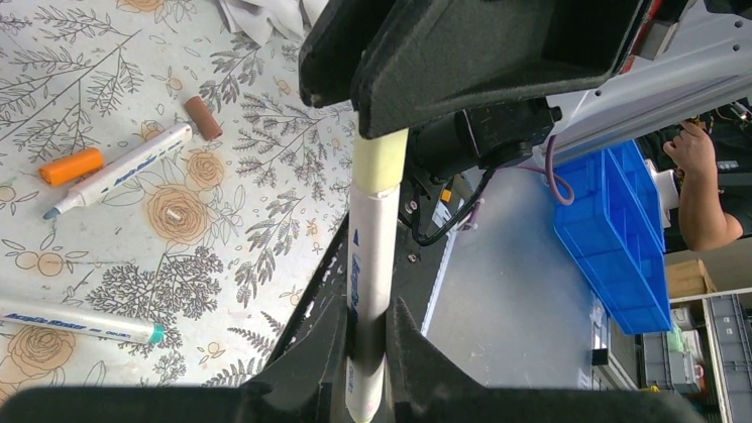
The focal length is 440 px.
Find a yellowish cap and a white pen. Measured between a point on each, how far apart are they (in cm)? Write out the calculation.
Yellowish cap: at (82, 162), depth ≈ 24.4 cm
White pen: at (88, 192), depth ≈ 24.2 cm
Offset across the image ≈ 1.8 cm
Depth offset = 24.4 − 24.2 = 0.2 cm
Total distance = √(offset across the image² + depth offset²) = √(1.8² + 0.2²) = 1.8 cm
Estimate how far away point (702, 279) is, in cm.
392.9
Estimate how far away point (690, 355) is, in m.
3.497
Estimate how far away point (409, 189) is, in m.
0.456
